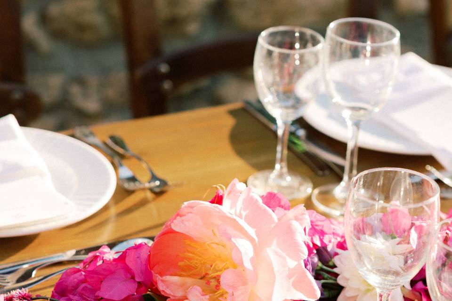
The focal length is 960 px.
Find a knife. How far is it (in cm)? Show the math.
Pixel: (299, 139)
Edges: (244, 102), (343, 172)
Span in pixels = sqrt((343 - 244)^2 + (172 - 102)^2) = 121 px
Real span: about 13.0 cm
Distance from the camera = focal length * real span / span in pixels = 960 * 13.0 / 121 = 103.1 cm
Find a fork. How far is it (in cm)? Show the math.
Pixel: (122, 168)
Edges: (76, 127), (151, 188)
Span in pixels = sqrt((151 - 76)^2 + (188 - 127)^2) = 97 px
Real span: about 9.8 cm
Distance from the camera = focal length * real span / span in pixels = 960 * 9.8 / 97 = 97.0 cm
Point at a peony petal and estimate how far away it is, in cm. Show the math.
Pixel: (210, 222)
Edges: (173, 220), (253, 229)
Span in pixels = sqrt((253 - 173)^2 + (229 - 220)^2) = 81 px
Real span: about 5.5 cm
Distance from the camera = focal length * real span / span in pixels = 960 * 5.5 / 81 = 65.2 cm
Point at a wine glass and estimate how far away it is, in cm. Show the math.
Pixel: (357, 87)
Edges: (333, 214), (369, 19)
Span in pixels = sqrt((369 - 333)^2 + (214 - 19)^2) = 198 px
Real span: about 18.6 cm
Distance from the camera = focal length * real span / span in pixels = 960 * 18.6 / 198 = 90.2 cm
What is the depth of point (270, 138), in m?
1.050
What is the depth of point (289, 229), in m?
0.660
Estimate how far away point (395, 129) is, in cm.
101.8
